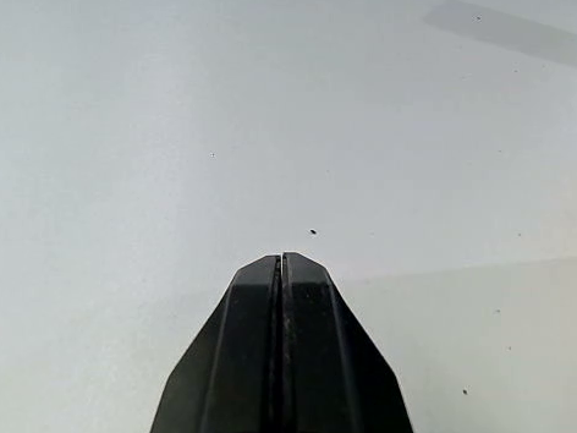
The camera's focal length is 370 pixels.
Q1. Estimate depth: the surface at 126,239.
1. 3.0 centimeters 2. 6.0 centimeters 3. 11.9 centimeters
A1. 3

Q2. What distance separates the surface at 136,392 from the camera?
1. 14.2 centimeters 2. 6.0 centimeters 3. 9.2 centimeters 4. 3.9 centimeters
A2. 3

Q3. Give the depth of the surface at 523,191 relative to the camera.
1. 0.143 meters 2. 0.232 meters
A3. 1

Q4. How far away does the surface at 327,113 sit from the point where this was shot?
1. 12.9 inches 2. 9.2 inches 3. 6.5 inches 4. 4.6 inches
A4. 3

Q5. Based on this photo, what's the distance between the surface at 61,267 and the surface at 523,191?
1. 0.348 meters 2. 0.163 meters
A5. 2

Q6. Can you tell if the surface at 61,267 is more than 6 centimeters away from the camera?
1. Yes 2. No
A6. 1

